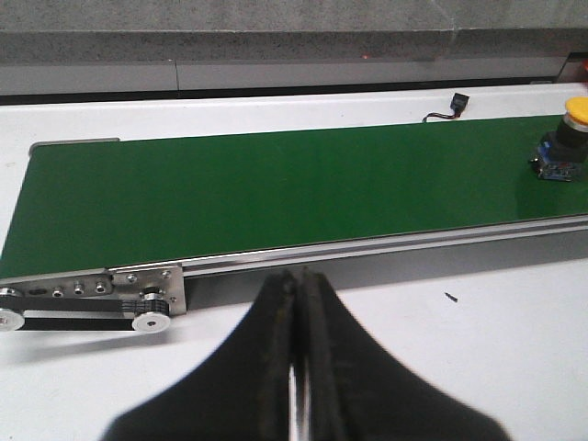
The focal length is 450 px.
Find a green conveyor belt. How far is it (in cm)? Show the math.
Position in the image: (103, 204)
Endpoints: (14, 213), (528, 158)
Size in pixels = √((528 - 14)² + (213 - 158)²) = 517 px
Actual size ≈ 46.9 cm
Depth = focal length · actual size / size in pixels = 450 · 46.9 / 517 = 40.8 cm
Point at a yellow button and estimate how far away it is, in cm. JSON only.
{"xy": [572, 103], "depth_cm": 40.4}
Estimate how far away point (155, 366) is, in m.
0.349
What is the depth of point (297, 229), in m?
0.371
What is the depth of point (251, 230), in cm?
36.6
